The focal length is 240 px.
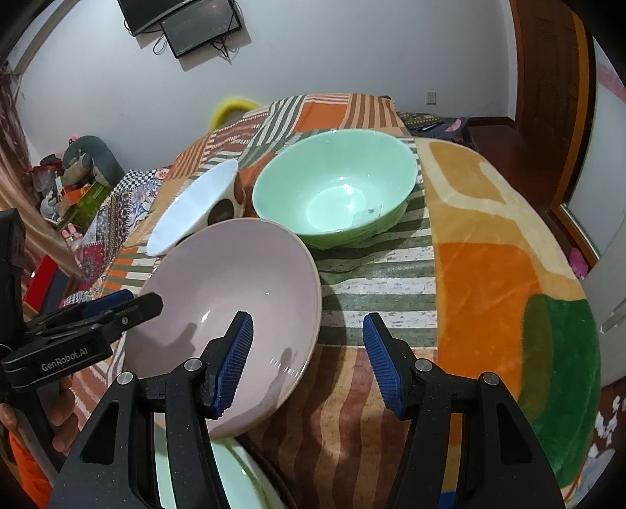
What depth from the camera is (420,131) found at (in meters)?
1.07

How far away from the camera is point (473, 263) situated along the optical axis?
14.6 cm

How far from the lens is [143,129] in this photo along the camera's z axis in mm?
1099

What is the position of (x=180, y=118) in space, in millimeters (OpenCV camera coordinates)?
(-755, -851, 1124)

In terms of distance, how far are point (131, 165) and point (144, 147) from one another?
0.19 metres

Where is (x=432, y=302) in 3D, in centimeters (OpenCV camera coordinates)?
(8.2, 2.8, 14.1)

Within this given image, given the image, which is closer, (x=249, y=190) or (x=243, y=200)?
(x=243, y=200)

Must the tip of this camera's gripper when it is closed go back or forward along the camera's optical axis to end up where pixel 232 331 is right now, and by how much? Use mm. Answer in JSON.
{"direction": "back", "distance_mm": 35}

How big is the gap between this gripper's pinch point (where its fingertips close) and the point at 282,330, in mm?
27

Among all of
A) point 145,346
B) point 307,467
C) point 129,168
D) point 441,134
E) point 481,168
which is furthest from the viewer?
point 129,168

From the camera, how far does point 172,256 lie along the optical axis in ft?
0.60

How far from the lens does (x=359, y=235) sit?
0.545ft

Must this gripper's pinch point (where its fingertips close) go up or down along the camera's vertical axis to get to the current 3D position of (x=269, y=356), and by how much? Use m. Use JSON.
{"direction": "down", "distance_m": 0.024}

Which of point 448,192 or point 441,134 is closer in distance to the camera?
point 448,192

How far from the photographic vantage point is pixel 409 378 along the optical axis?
6.9 cm

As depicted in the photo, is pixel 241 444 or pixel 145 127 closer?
pixel 241 444

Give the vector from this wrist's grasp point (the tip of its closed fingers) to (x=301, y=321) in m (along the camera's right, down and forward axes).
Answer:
(-0.004, -0.002, 0.003)

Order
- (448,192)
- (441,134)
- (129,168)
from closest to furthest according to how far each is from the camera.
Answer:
1. (448,192)
2. (441,134)
3. (129,168)

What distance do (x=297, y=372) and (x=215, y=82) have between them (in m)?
1.47

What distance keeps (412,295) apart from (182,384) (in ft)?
0.46

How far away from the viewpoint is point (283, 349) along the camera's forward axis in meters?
0.14

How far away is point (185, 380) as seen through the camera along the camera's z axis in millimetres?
64

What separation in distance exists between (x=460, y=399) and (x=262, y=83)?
1.47m

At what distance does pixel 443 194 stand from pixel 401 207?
0.243ft

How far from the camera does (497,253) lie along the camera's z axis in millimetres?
144

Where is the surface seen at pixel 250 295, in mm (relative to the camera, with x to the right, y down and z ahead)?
(-41, 26, 176)

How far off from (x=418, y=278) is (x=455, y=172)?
146mm
